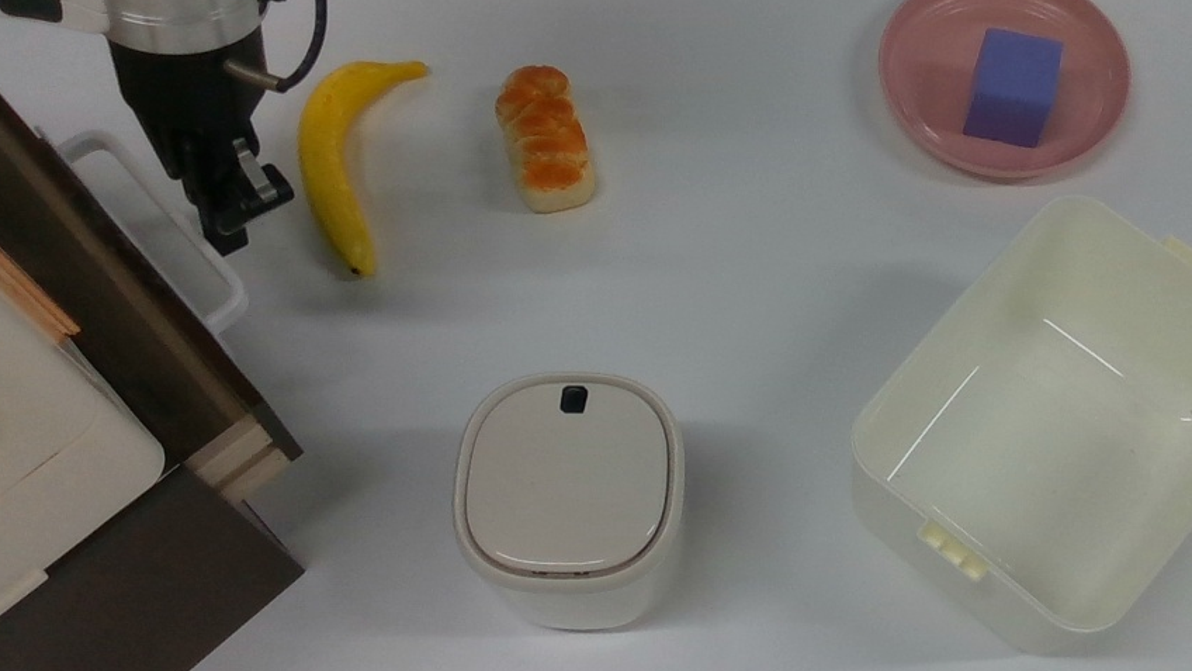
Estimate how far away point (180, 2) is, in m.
0.586
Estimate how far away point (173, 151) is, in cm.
70.5
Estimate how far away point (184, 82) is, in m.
0.630
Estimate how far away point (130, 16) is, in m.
0.590
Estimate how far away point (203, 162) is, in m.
0.692
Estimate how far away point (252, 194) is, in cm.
68.4
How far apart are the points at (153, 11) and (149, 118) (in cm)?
8.1
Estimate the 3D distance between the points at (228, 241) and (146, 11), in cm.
19.6
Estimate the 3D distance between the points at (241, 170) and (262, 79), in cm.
5.2
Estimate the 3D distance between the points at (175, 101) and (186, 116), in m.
0.010
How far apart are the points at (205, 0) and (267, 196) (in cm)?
12.6
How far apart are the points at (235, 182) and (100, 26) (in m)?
0.141
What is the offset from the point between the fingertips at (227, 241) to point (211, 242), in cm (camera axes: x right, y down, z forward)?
-0.3, 0.2, -1.4
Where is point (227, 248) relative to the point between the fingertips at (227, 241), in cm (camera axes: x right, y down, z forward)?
0.6, 0.5, -1.4
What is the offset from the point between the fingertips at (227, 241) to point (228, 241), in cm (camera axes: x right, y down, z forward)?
0.9, 0.1, -1.9
